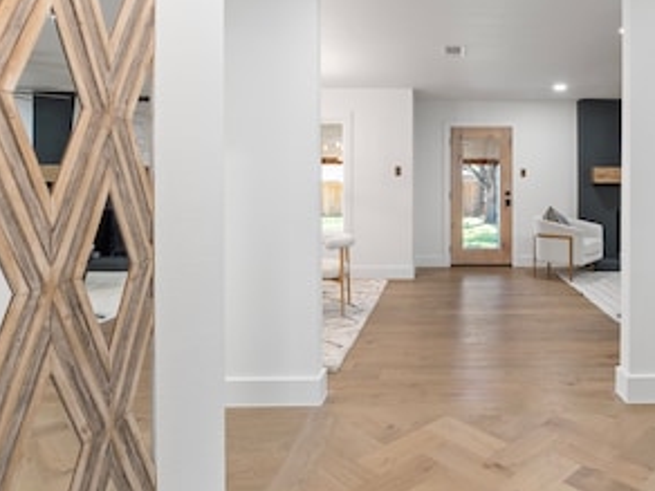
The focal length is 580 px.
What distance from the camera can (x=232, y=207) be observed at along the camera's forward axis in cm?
325

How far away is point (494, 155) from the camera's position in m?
8.11

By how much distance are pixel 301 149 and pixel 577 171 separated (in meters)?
6.01

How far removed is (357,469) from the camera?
2.54m

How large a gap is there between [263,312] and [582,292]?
406cm

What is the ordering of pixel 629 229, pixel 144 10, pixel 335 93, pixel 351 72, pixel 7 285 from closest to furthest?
pixel 7 285
pixel 144 10
pixel 629 229
pixel 351 72
pixel 335 93

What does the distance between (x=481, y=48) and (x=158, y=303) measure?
423 cm

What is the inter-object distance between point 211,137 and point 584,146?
723 centimetres

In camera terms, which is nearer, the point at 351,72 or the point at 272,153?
the point at 272,153

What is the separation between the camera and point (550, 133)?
25.7 feet

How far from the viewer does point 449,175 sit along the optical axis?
8.19 m

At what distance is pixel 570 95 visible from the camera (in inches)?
285

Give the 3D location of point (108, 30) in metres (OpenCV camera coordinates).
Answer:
(-0.40, -0.42, 1.19)

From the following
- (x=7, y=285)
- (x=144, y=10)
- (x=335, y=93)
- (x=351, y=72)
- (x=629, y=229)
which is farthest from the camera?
(x=335, y=93)

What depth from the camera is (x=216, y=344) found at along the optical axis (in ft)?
5.96

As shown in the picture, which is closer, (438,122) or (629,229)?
(629,229)

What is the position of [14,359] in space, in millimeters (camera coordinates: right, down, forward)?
(-447, 161, 1013)

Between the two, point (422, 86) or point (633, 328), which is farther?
point (422, 86)

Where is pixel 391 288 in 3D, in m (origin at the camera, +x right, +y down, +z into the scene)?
(0.80, 0.47, 6.82)

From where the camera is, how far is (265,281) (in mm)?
3250

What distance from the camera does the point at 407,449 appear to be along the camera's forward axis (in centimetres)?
267

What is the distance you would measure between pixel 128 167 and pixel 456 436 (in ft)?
6.80

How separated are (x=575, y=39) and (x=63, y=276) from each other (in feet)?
14.4
